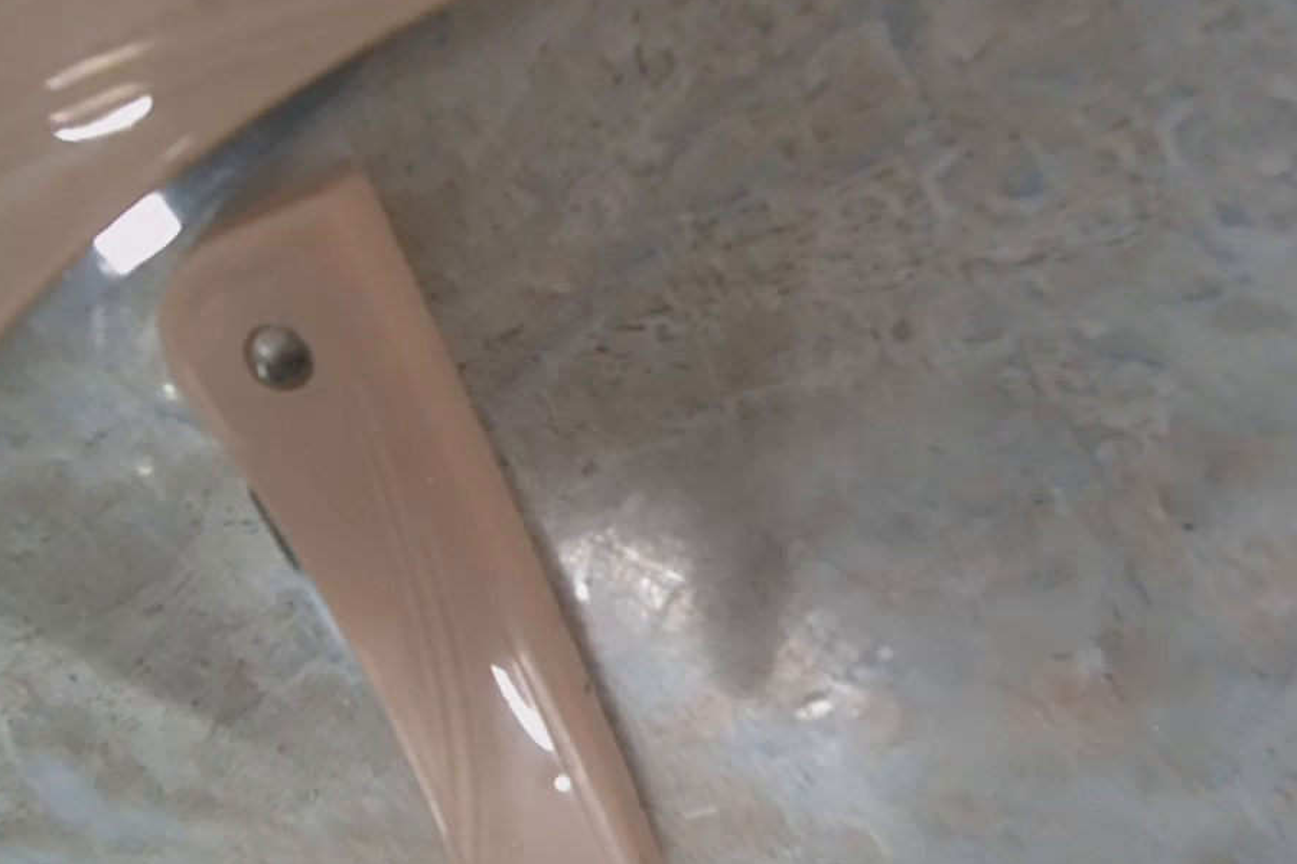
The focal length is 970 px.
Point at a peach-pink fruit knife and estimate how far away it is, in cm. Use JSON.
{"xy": [432, 600], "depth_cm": 9.5}
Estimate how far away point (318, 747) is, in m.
0.106
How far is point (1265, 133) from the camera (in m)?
0.081
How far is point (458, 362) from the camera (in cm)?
8.9
